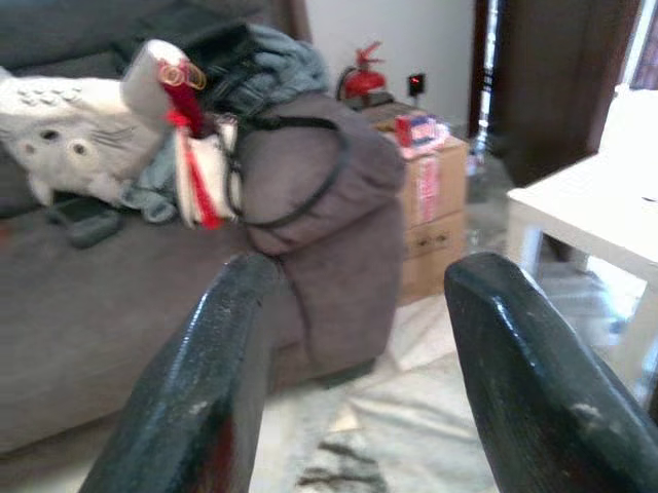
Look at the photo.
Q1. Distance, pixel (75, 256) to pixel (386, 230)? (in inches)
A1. Around 22.3 inches.

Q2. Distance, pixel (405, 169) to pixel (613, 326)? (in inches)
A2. Around 28.4 inches.

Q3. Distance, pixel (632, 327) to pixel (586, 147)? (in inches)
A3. Around 17.9 inches.

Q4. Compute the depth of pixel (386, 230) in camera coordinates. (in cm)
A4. Around 74.3 centimetres.

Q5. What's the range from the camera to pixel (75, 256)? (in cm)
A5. Around 75.0 centimetres.

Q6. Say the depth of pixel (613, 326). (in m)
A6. Around 1.000 metres.

